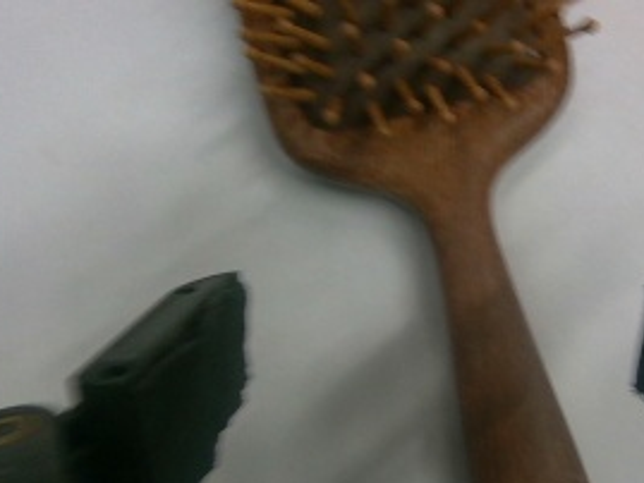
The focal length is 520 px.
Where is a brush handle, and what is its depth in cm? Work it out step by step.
Position in the image: (527, 474)
Endpoints: (461, 405), (548, 380)
Size in the image = √((548 - 461)² + (405 - 380)²) = 91 px
Actual size ≈ 2.3 cm
Distance = focal length × actual size / size in the image = 520 × 2.3 / 91 = 13.1 cm
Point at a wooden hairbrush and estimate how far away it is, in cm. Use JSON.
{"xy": [415, 87], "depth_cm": 12.9}
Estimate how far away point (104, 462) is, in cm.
6.6
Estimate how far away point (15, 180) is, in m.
0.141
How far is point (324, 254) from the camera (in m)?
0.145
